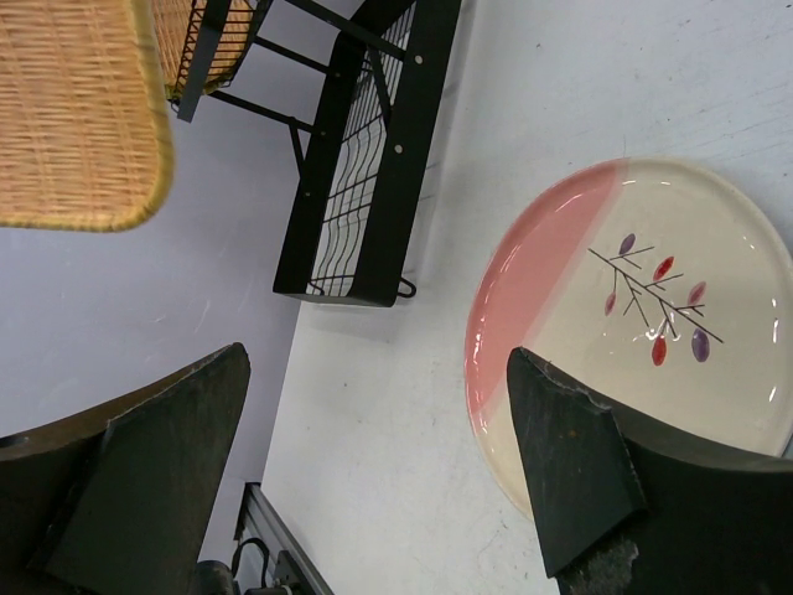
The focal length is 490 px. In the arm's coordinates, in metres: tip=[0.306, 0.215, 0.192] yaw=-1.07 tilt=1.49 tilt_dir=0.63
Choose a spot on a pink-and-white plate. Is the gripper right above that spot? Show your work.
Pink-and-white plate: pixel (642, 275)
Going straight down, the gripper lands at: (703, 437)
Gap right in the image ≈ 0.007 m (as if seen from straight overhead; perspective puts the point's pixel left of the landing spot)
Gap up in the image ≈ 0.078 m
Image right, in the arm's axes = (cos(yaw), sin(yaw)) = (cos(-1.07), sin(-1.07)) = (0.480, -0.877)
Image up, in the arm's axes = (-sin(yaw), cos(yaw)) = (0.877, 0.480)
Move = gap right × image right + gap up × image up = 0.007 × (0.480, -0.877) + 0.078 × (0.877, 0.480) = (0.072, 0.031) m
New position = tip + move = (0.306, 0.215) + (0.072, 0.031) = (0.378, 0.246) m
Length of the move = √(0.072² + 0.031²) = 0.078 m
Lined up (within 0.02 m)? 0.078 ≥ 0.02, so no
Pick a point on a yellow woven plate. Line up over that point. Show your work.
Yellow woven plate: pixel (87, 151)
Going straight down, the gripper lands at: (703, 437)
Gap right in the image ≈ -0.154 m
Gap up in the image ≈ 0.168 m
Image right, in the arm's axes = (cos(yaw), sin(yaw)) = (cos(-1.07), sin(-1.07)) = (0.480, -0.877)
Image up, in the arm's axes = (-sin(yaw), cos(yaw)) = (0.877, 0.480)
Move = gap right × image right + gap up × image up = -0.154 × (0.480, -0.877) + 0.168 × (0.877, 0.480) = (0.073, 0.216) m
New position = tip + move = (0.306, 0.215) + (0.073, 0.216) = (0.379, 0.431) m
Length of the move = √(0.073² + 0.216²) = 0.228 m
Lined up before the move (within 0.02 m)? 0.228 ≥ 0.02, so no
